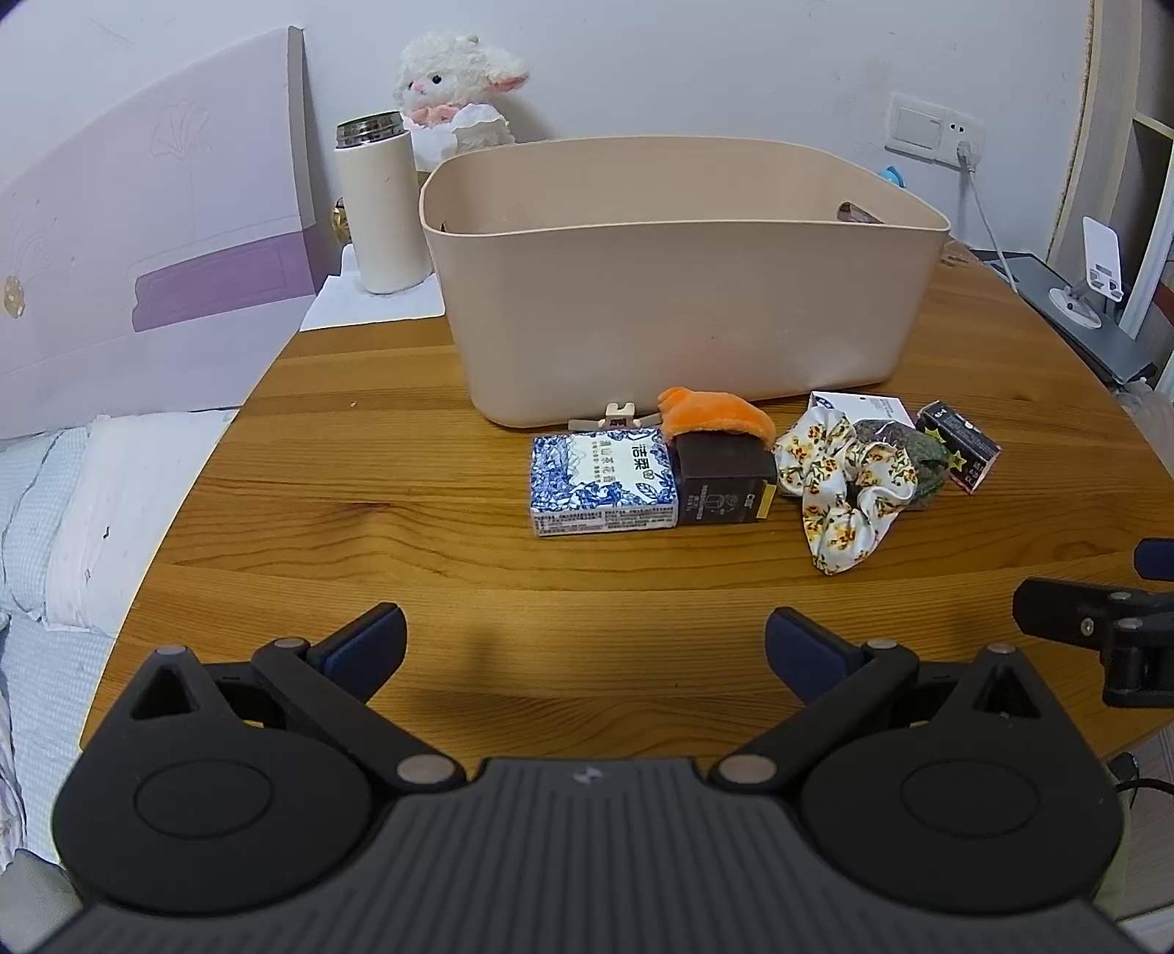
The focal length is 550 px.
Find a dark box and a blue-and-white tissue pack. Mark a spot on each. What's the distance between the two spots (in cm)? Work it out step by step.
Dark box: at (727, 478), depth ≈ 23.2 cm
Blue-and-white tissue pack: at (596, 481), depth ≈ 24.2 cm
Difference in the image plane ≈ 5.6 cm
Depth difference = 24.2 - 23.2 = 1.0 cm
Straight-line distance = sqrt(difference in the image plane^2 + depth difference^2) = sqrt(5.6^2 + 1.0^2) = 5.7 cm
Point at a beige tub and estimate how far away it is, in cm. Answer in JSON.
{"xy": [601, 273], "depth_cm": 22.2}
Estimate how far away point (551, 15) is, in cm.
49.1
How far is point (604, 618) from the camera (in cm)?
22.0
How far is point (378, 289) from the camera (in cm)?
42.9
